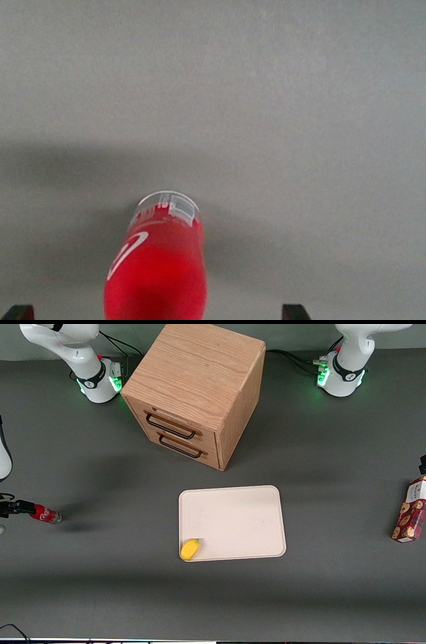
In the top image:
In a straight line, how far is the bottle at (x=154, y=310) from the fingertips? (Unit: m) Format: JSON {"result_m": 0.012}
